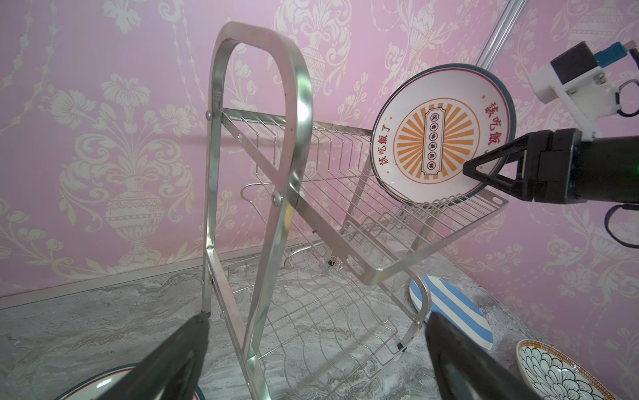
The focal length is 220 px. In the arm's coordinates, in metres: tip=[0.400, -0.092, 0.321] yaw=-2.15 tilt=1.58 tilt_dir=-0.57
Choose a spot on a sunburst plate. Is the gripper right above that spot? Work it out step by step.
Sunburst plate: at (435, 138)
Spot straight below the gripper: below the picture
Error right in the picture ≈ 0.175 m
Error up in the picture ≈ 0.289 m
Picture right, in the arm's axes = (cos(yaw), sin(yaw)) = (cos(-2.15), sin(-2.15)) = (-0.547, -0.837)
Picture up, in the arm's axes = (-sin(yaw), cos(yaw)) = (0.837, -0.547)
Move = error right × picture right + error up × picture up = 0.175 × (-0.547, -0.837) + 0.289 × (0.837, -0.547) = (0.146, -0.305) m
Goal = tip + move = (0.400, -0.092) + (0.146, -0.305) = (0.546, -0.397) m
Length of the move = √(0.146² + (-0.305)²) = 0.338 m
Lined up (within 0.02 m)? 0.338 ≥ 0.02, so no
